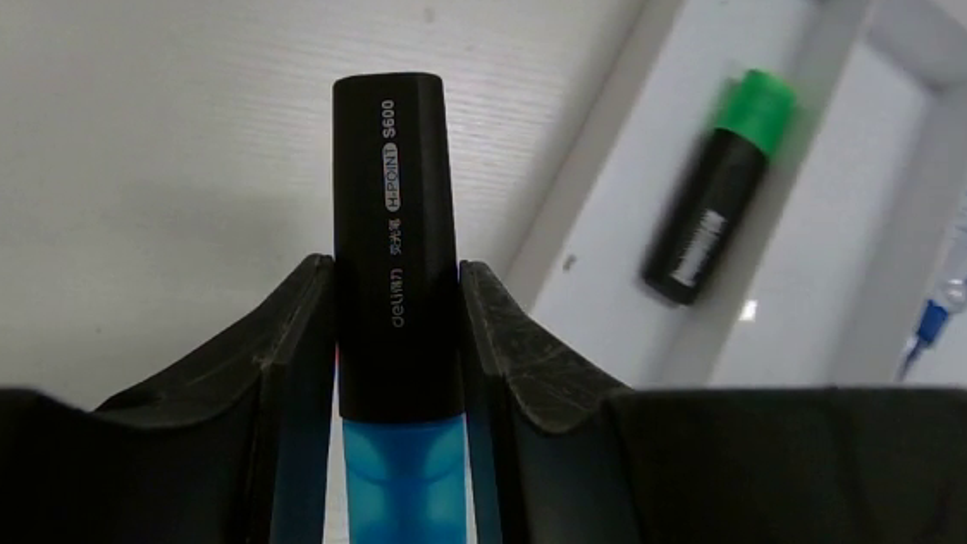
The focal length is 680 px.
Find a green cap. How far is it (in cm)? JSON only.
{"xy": [756, 112], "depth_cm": 28.1}
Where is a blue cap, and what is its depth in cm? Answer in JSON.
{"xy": [408, 482], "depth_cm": 13.6}
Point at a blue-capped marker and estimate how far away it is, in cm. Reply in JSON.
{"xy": [393, 176], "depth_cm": 13.7}
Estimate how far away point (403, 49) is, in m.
0.260
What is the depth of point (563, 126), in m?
0.277
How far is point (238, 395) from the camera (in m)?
0.075
